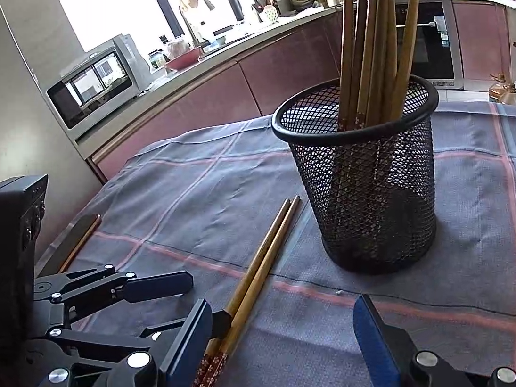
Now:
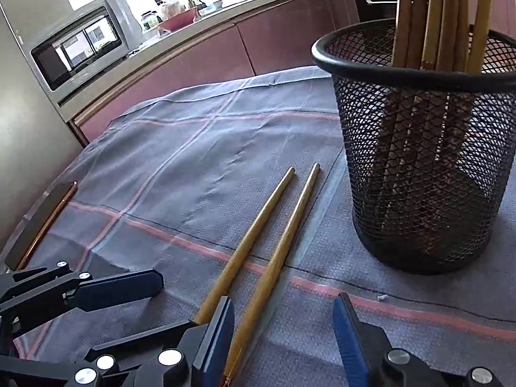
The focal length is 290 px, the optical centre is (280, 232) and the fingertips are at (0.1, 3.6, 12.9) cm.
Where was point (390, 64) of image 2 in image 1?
[336, 117]
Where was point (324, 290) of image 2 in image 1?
[297, 290]
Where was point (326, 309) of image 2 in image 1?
[297, 303]
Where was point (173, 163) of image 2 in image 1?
[185, 199]
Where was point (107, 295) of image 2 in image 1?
[149, 290]
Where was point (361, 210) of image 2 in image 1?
[321, 229]
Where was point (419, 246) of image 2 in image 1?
[365, 253]
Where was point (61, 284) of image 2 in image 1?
[111, 281]
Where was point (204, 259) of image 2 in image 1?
[210, 272]
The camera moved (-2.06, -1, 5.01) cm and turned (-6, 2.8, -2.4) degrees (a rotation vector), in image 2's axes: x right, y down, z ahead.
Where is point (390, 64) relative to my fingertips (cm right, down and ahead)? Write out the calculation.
In image 1: (336, 117)
Lens distortion: too large to triangulate
Estimated depth ≈ 11.2 cm
Right of the camera ≈ 5.2 cm
Down from the camera ≈ -7.9 cm
From the fingertips = (right, down, depth) - fingertips = (5.2, -7.9, 11.2) - (0.1, 3.6, 12.9) = (5.1, -11.5, -1.7) cm
Between the fingers? no
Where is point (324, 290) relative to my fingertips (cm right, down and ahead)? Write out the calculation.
In image 1: (297, 290)
Lens distortion: small
Corrected for the turn = (297, 290) rotated by (6, -2.8, 2.4) degrees = (281, 259)
Shift in x = 281 - 324 = -43 px
Pixels from centre = 281 - 280 = 1 px
Depth = (focal length · move right - pixels from centre · move ahead) / shift = (290 · (-2.06) - 1 · 5.01) / (-43) = (-597.4 - 5.01) / (-43) = -602.41 / (-43) = 14.0 cm
Right of the camera = (x - centre x) · depth / focal length = (324 - 280) · 14.0 / 290 = 2.1 cm
Down from the camera = (y - centre y) · depth / focal length = (290 - 232) · 14.0 / 290 = 2.8 cm
From the fingertips = (right, down, depth) - fingertips = (2.1, 2.8, 14.0) - (0.1, 3.6, 12.9) = (2.0, -0.8, 1.1) cm
Between the fingers? maybe
